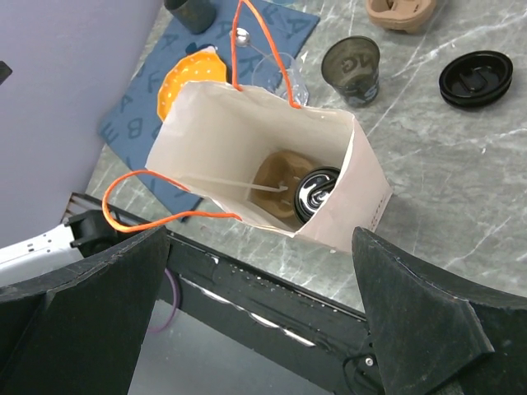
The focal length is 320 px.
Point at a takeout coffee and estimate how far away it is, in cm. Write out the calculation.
Pixel: (317, 192)
Edges: (294, 213), (331, 167)
Apparent size = sqrt((331 - 294)^2 + (213 - 167)^2) = 59 px
Actual size ≈ 7.9 cm
Depth = focal length * actual size / apparent size = 320 * 7.9 / 59 = 42.8 cm
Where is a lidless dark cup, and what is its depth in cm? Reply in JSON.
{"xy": [353, 69], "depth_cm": 55.2}
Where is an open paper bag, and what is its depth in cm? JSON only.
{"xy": [223, 140], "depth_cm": 45.1}
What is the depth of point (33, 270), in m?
0.561
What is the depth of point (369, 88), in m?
0.502
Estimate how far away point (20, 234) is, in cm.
77.6
